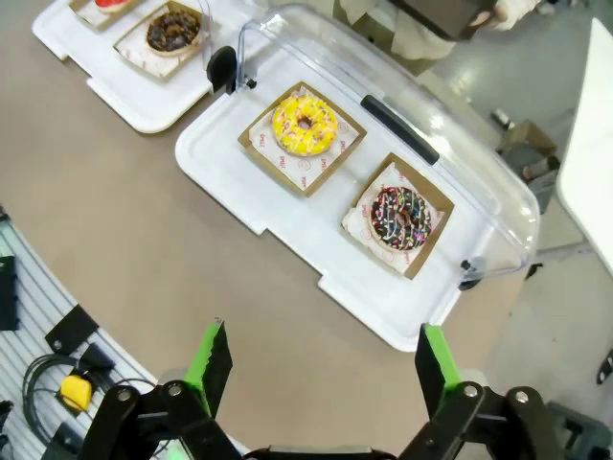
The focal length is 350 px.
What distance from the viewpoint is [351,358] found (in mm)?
467

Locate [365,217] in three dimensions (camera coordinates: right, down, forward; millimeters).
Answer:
(82, -29, 481)

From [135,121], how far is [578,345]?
224.1 cm

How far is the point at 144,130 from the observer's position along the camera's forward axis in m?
0.443

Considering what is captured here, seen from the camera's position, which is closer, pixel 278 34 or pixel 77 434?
pixel 278 34

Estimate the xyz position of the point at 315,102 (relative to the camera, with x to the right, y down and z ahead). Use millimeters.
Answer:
(12, -198, 480)

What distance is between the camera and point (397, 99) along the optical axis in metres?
0.328

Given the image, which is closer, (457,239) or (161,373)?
(161,373)

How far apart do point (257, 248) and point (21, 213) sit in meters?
0.388

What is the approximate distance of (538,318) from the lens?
4.801 ft

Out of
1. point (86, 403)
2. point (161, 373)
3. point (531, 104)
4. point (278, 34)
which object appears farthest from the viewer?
point (531, 104)

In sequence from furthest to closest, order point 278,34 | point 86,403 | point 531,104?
1. point 531,104
2. point 86,403
3. point 278,34

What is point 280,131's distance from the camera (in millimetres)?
471

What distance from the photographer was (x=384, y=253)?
0.484m

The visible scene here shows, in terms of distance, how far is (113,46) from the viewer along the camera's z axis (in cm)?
44.8

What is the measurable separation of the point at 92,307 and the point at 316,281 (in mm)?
321

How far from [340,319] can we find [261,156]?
253 millimetres

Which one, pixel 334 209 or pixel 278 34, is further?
pixel 334 209

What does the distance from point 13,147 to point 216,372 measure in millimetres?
586

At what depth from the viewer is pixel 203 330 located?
0.440 metres

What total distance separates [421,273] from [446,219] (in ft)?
0.291

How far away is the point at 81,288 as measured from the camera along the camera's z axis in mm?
416

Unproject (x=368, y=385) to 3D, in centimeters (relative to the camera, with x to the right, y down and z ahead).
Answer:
(8.8, 21.3, 46.5)
